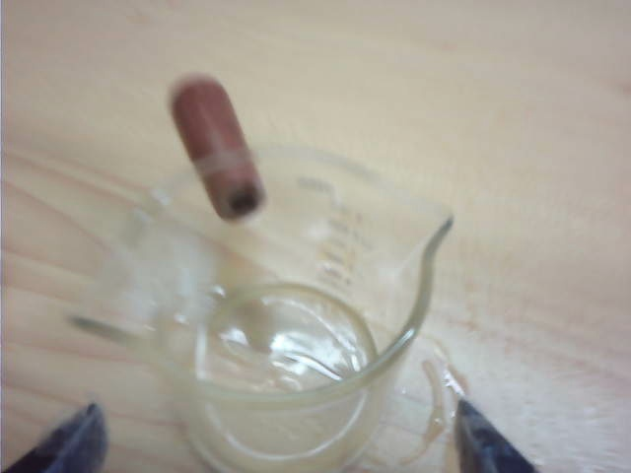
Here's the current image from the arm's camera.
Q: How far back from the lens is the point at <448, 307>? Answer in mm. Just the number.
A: 146
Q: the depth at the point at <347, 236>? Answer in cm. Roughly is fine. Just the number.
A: 16
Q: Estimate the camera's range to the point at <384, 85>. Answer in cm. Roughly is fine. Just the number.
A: 23
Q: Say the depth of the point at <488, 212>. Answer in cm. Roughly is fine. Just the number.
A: 17
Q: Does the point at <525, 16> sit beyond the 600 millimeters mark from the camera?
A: no
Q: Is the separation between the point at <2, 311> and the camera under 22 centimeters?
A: yes
